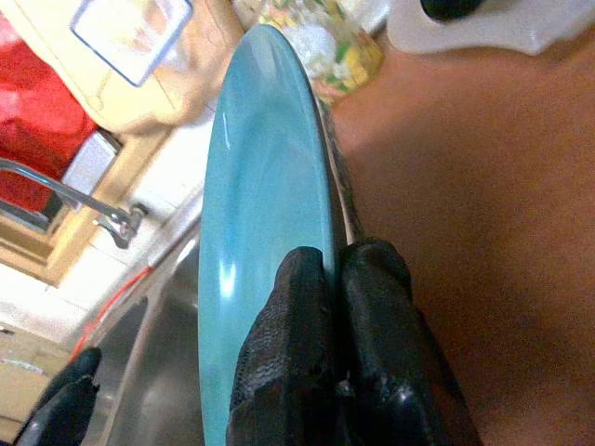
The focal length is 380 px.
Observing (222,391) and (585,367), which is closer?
(585,367)

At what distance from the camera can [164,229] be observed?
26.55 inches

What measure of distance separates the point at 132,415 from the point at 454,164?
0.453 metres

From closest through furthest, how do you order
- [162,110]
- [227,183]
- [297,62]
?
[297,62] → [227,183] → [162,110]

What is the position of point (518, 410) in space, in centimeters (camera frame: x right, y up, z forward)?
(7.6, -6.5, 12.6)

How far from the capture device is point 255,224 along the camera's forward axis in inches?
9.00

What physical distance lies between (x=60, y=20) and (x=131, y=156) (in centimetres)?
20.3

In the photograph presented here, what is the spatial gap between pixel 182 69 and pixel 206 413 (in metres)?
0.427

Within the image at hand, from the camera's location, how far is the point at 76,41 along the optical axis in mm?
492

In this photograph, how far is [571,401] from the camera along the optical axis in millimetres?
116

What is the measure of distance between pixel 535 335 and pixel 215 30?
18.71 inches

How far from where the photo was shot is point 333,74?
0.385 m

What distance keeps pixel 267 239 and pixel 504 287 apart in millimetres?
119

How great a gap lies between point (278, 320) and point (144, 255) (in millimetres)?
698

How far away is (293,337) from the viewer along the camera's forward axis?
62mm

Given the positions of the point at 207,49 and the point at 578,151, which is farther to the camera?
the point at 207,49

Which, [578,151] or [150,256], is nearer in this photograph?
[578,151]

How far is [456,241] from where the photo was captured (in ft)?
0.603

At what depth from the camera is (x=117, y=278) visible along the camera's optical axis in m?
0.756

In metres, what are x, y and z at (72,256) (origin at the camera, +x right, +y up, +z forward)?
(-0.430, -0.074, 0.723)

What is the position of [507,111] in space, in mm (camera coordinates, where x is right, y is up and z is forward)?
(118, 60, 204)

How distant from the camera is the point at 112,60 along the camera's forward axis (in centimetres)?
45.7

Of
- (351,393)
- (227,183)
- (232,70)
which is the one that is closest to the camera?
(351,393)
